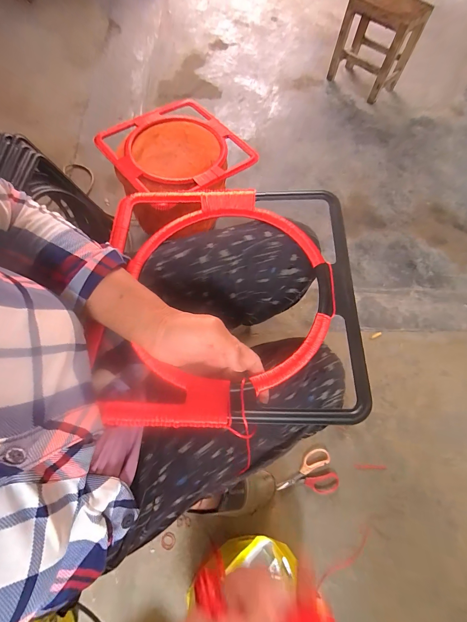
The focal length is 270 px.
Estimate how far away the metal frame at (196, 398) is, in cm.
35.1
